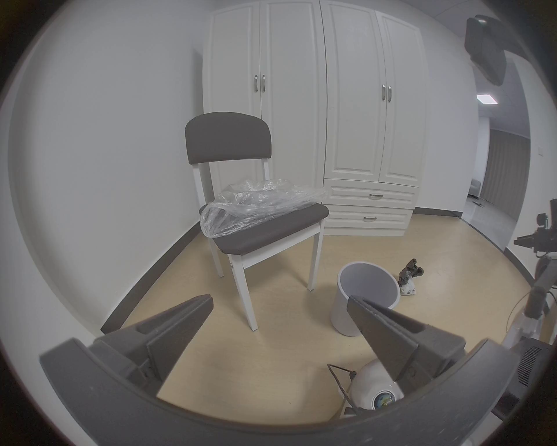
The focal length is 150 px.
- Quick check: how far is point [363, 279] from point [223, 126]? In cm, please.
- 84.4 cm
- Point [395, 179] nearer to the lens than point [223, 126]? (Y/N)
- N
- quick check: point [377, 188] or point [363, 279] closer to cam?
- Point [363, 279]
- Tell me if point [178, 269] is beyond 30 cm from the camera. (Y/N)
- Y
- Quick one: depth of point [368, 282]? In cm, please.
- 53.8 cm
